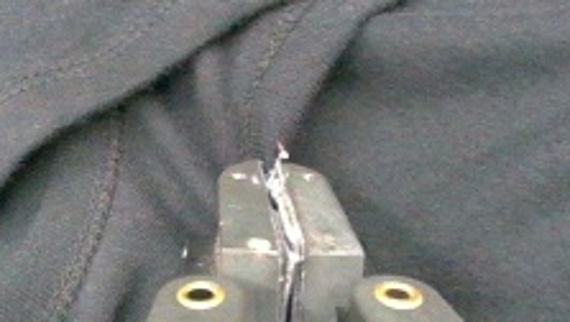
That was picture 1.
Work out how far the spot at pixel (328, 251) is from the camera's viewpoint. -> ~8.4cm
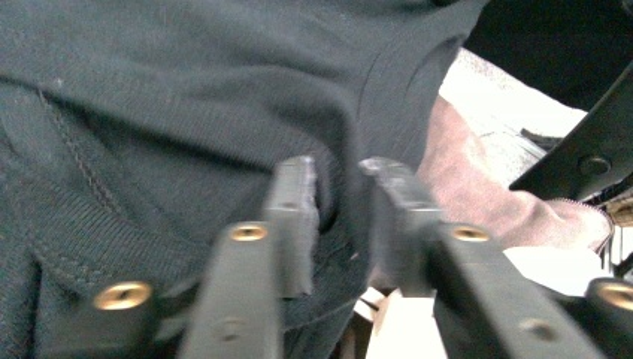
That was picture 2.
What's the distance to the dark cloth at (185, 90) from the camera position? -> ~11.7cm
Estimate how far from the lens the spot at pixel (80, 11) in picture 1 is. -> ~15.5cm
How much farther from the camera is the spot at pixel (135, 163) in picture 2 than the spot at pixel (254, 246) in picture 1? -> 2.7cm
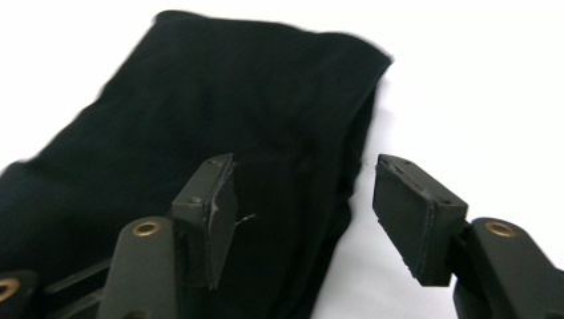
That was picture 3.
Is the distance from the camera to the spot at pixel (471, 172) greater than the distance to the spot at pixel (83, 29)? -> no
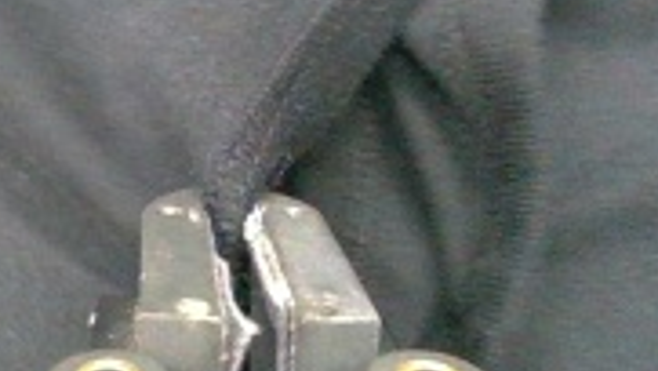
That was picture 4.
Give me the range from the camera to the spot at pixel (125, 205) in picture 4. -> ~12.5cm
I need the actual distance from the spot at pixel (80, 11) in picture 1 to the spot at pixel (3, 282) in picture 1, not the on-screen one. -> ~7.9cm
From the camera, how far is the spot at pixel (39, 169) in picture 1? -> ~15.4cm
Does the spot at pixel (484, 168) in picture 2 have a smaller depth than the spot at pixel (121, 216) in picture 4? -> no
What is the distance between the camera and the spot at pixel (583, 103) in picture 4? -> ~12.1cm
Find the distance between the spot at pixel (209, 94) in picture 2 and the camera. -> ~12.0cm
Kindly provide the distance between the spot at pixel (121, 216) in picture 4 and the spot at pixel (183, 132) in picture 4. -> ~1.7cm
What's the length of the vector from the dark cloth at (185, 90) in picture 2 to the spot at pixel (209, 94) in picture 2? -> ~0.8cm
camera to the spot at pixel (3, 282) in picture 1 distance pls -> ~13.8cm
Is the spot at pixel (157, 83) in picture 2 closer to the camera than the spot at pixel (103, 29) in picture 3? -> yes
